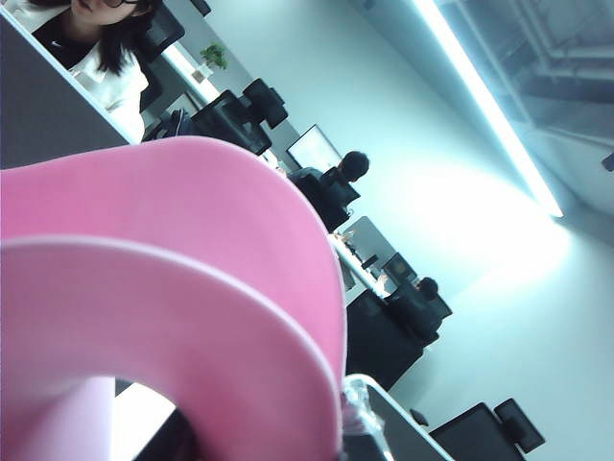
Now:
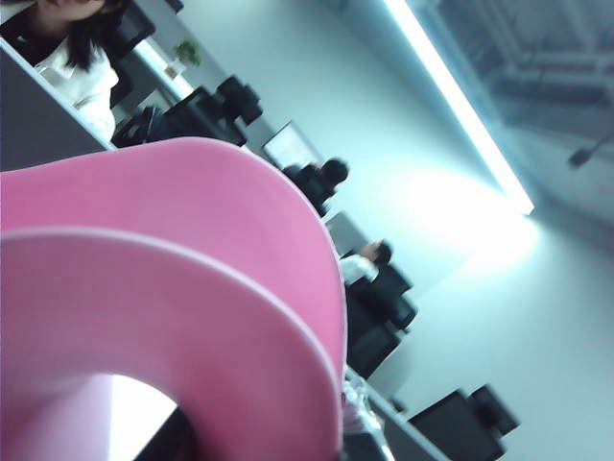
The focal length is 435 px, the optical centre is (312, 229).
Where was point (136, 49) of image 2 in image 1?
[165, 53]
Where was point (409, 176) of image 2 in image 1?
[434, 179]
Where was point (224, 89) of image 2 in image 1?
[249, 93]
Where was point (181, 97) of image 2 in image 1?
[208, 101]
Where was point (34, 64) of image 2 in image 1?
[68, 68]
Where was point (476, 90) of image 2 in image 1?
[504, 92]
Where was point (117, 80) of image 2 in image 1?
[147, 84]
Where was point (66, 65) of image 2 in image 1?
[98, 69]
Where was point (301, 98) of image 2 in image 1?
[326, 101]
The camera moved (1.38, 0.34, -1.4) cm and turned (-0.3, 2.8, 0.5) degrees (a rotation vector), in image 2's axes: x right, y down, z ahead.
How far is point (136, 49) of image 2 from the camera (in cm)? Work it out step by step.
Match in image 1: (165, 53)
Lens distortion: small
Without the rotation = (165, 53) rotated by (0.3, -2.8, -0.5) degrees = (139, 49)
Parallax in x = 139 - 136 = 3 px, too small to triangulate
Estimated depth ≈ 296.8 cm
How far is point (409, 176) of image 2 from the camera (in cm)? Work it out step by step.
Match in image 1: (434, 179)
Lens distortion: small
Without the rotation = (434, 179) rotated by (0.3, -2.8, -0.5) degrees = (411, 176)
Parallax in x = 411 - 409 = 2 px, too small to triangulate
Estimated depth ≈ 398.6 cm
